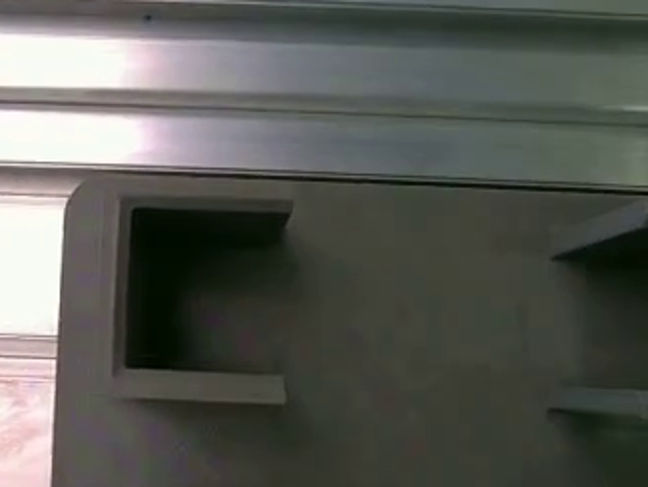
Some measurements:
If I'm looking through this camera, how far away is the point at <154, 458>? (Unit: cm) No need to be exact.
17
If I'm looking through this camera, how far away is the point at <132, 26>? (Unit: cm) No need to be exact.
19
If I'm looking through this camera, how far away is the point at <22, 306>? (Unit: cm) No need to be exact.
17
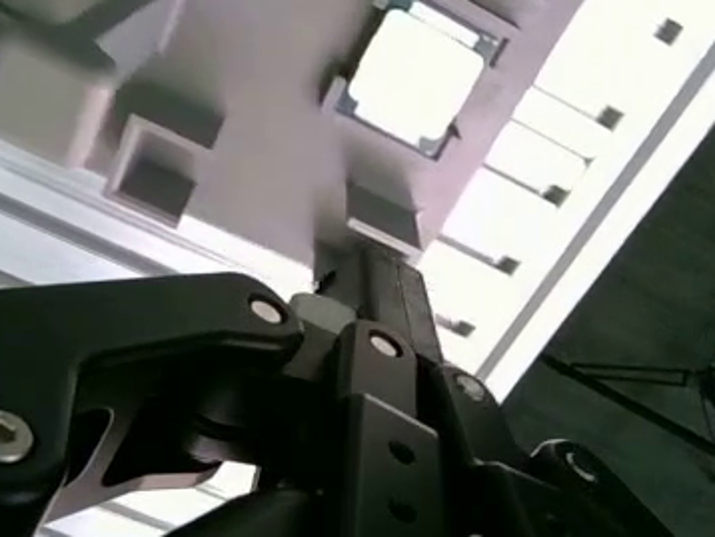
If I'm looking through this camera, how far away is the point at <344, 136>? (Unit: cm) No need to be exact.
35
If I'm looking through this camera, how far away is the point at <34, 402>? (Unit: cm) No need to be exact.
8
If I'm looking through this camera, how far away is the point at <60, 328>? (Unit: cm) No need to be exact.
9
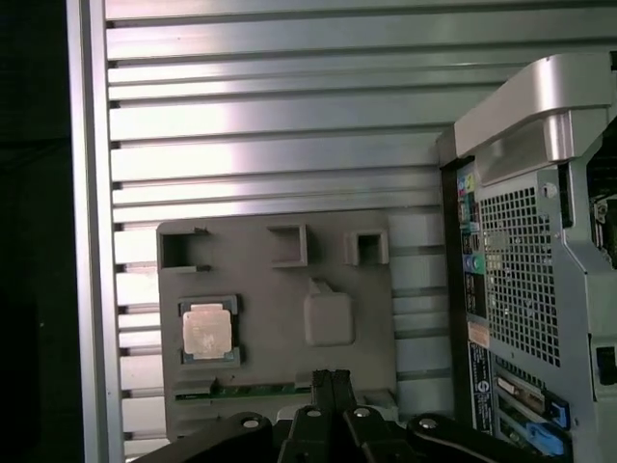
If I'm looking through this camera, how far away is the point at <468, 412>? (Unit: cm) No need to be exact.
35
If I'm looking through this camera, how far away is the point at <524, 223>? (Unit: cm) No need to be exact.
26
If I'm looking through this camera, how far away is the point at <202, 271>? (Unit: cm) No need to be exact.
36
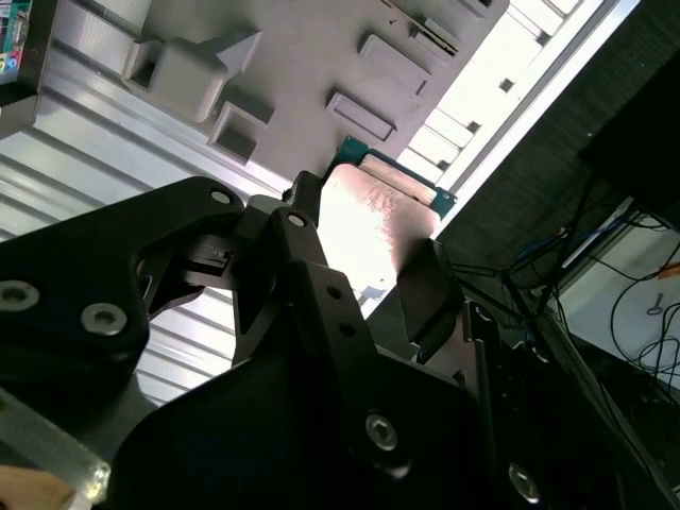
If I'm looking through this camera, how far away is the point at <290, 118>? (Unit: cm) No need to be exact.
34
If I'm looking through this camera, how far away is the point at <299, 303>? (Unit: cm) No need to be exact.
9
If I'm looking through this camera, how far away is the point at <86, 80>? (Unit: cm) No need to be exact.
33
